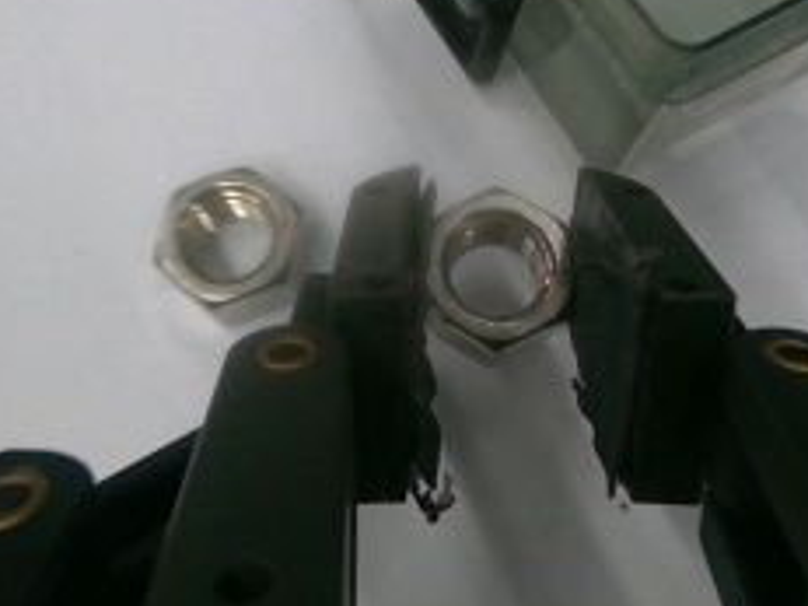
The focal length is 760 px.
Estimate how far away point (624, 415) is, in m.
0.08
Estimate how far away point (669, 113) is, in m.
0.10
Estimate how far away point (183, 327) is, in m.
0.12
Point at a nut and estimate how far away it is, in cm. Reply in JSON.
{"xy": [491, 222], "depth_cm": 10.0}
